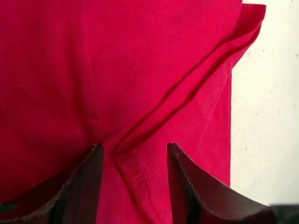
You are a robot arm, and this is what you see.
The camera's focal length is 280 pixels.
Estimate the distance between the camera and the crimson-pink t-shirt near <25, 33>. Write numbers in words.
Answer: eleven centimetres
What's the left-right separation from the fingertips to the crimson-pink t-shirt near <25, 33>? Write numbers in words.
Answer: left four centimetres
